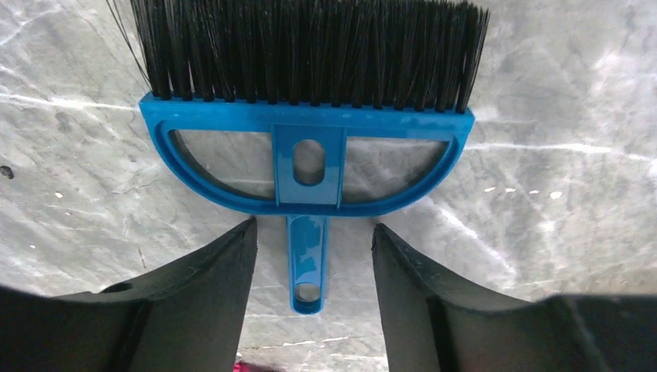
How far away from the viewer does the spot at 205,79 sit?
A. 6.1 centimeters
B. 10.2 centimeters
C. 17.1 centimeters
D. 28.5 centimeters
B
what depth is the blue hand brush at pixel 306,116 at
A. 7.5 centimeters
B. 15.5 centimeters
C. 10.8 centimeters
C
I'm wondering how far the spot at 205,79 is from the blue hand brush at pixel 306,116.
A. 14.0 centimeters
B. 1.6 centimeters
C. 6.8 centimeters
D. 3.3 centimeters
D
